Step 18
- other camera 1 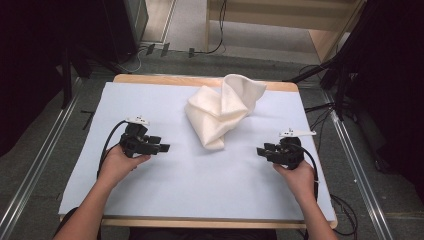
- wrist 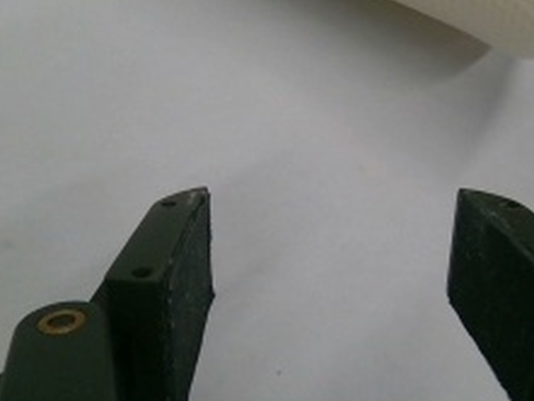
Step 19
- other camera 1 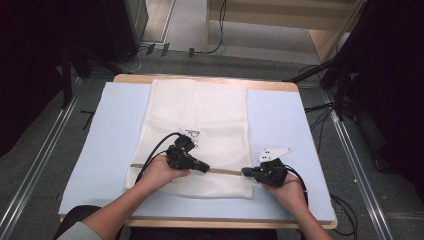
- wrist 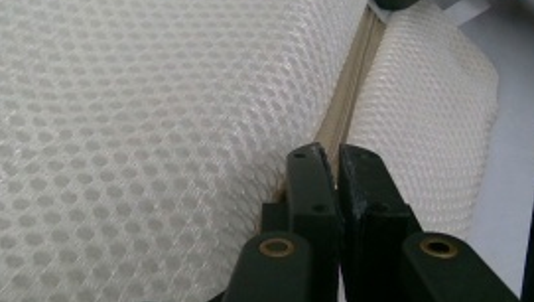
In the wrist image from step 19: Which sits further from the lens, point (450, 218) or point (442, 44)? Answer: point (442, 44)
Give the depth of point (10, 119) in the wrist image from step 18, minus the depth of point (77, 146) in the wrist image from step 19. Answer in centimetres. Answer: 4.4 cm
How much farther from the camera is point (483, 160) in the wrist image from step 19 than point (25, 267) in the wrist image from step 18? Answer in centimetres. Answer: 5.5 cm
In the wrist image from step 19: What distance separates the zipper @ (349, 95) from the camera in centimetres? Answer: about 16.7 cm
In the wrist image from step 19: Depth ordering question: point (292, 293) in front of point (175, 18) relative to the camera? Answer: yes
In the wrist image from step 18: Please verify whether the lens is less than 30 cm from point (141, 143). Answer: yes
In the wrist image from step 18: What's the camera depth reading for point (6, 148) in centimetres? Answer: about 15.1 cm
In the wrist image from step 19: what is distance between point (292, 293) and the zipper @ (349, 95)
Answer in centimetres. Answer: about 11.7 cm
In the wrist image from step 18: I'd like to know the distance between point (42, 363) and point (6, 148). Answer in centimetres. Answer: about 10.6 cm
